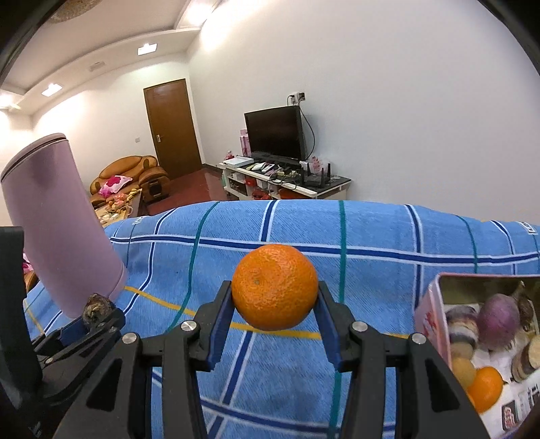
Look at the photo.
Q: Along the viewing direction, how far away is the TV stand? If something is missing from the image, reply N/A.
A: Approx. 1.42 metres.
Q: I need to know: is the door over 1.6 metres from the camera? If something is missing from the image, reply N/A.
A: Yes.
Q: The point at x=235, y=118 and the point at x=154, y=224: distance?
A: Approx. 2.57 metres.
Q: Compare the depth of the sofa and the point at x=251, y=389; which is closer to the camera? If something is missing from the image, reply N/A.
A: The point at x=251, y=389.
